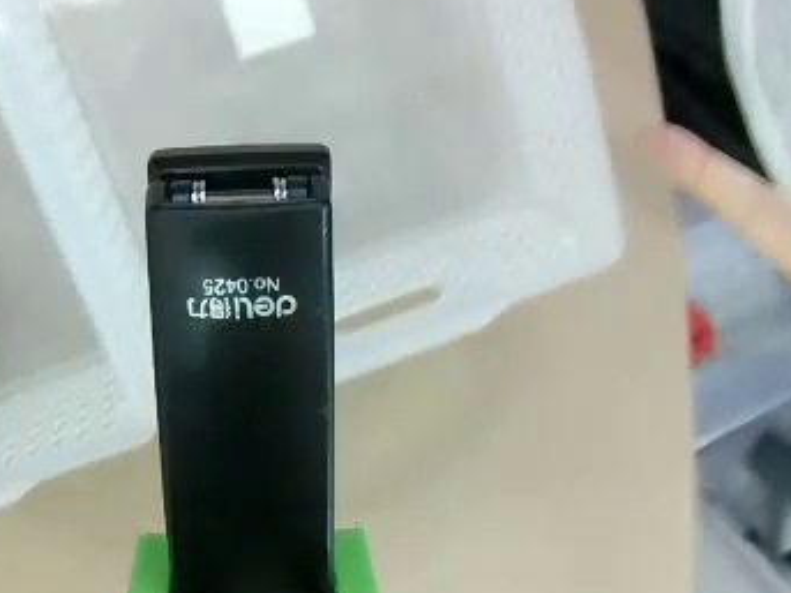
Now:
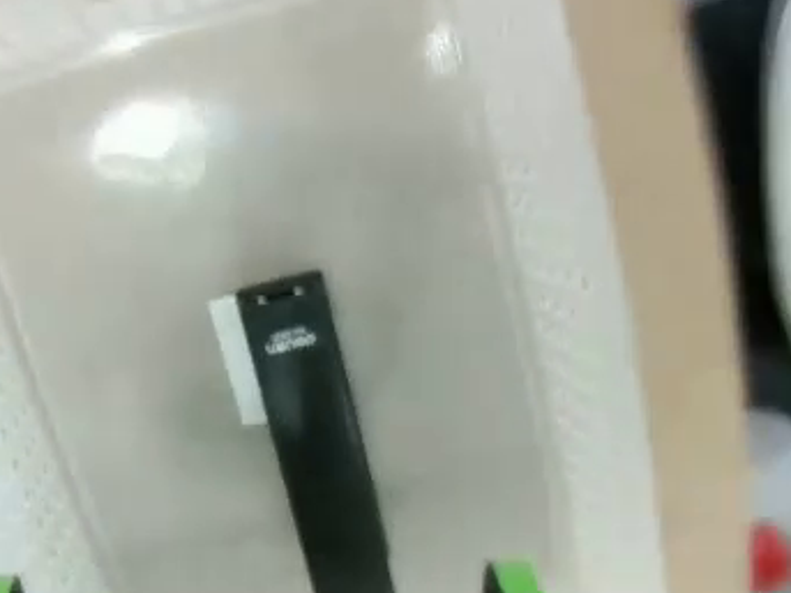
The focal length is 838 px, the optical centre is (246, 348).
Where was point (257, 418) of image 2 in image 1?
[251, 51]
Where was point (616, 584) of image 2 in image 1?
[564, 174]
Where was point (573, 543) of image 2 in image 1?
[521, 159]
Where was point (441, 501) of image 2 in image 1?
[408, 122]
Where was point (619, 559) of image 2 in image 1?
[563, 148]
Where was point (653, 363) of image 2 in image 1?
[573, 10]
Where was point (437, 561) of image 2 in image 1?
[408, 178]
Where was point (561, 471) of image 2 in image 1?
[506, 95]
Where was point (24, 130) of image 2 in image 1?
out of view
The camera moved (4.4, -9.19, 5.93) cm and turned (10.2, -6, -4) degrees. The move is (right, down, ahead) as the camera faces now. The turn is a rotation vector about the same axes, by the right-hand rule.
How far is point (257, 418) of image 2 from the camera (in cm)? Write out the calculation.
In image 1: (251, 51)
Lens distortion: too large to triangulate
Depth by eye ≈ 31.5 cm
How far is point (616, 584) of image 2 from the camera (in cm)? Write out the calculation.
In image 1: (564, 174)
Lens distortion: too large to triangulate
Depth by eye ≈ 28.2 cm
